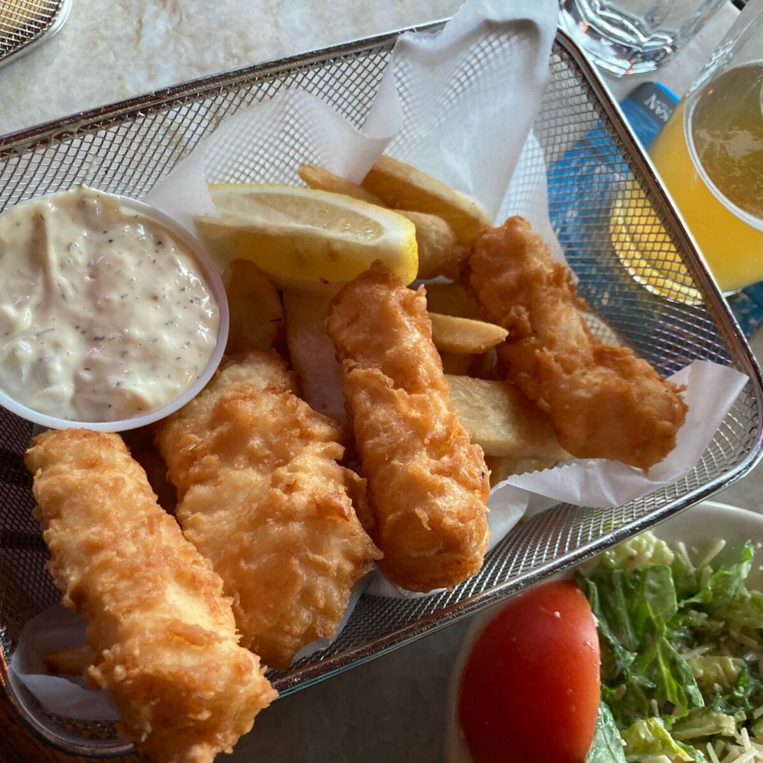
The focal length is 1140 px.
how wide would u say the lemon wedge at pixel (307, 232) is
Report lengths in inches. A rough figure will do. 1
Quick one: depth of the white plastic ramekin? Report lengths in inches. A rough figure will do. 12
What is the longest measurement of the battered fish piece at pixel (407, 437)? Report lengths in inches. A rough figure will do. 3
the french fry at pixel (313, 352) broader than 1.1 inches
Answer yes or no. No.
